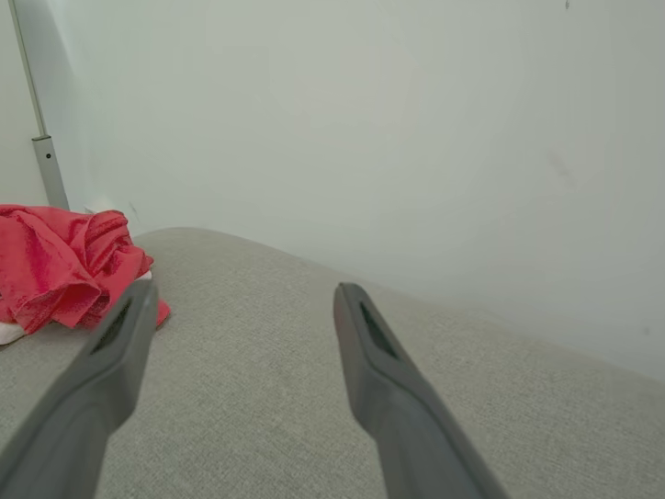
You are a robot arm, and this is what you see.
relative depth the point at [657, 102] wrt the point at [29, 451]: 42.2cm.
estimated depth of the point at [660, 295]: 54.9cm.
the point at [448, 440] to the point at [657, 102] straight line: 52.8cm.
the point at [643, 214]–the point at [29, 451] distance: 59.4cm.
z offset the point at [80, 138] from the point at [533, 93]: 56.0cm.
direct distance the point at [660, 295]–the point at [533, 93]: 25.8cm.
lens-to-point at [448, 440] distance: 7.4cm.
